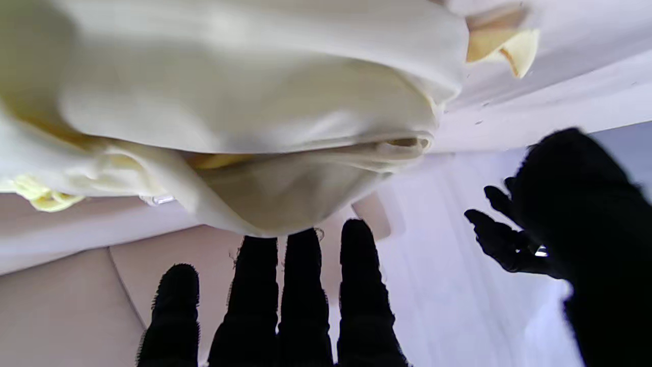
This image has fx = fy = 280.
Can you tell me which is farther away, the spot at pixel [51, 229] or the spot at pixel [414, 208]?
spot at pixel [414, 208]
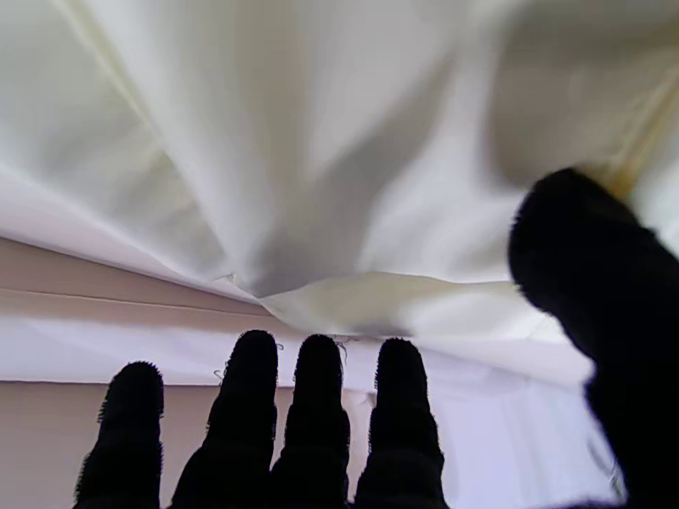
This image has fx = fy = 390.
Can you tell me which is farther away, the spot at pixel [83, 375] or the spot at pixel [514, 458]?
spot at pixel [514, 458]
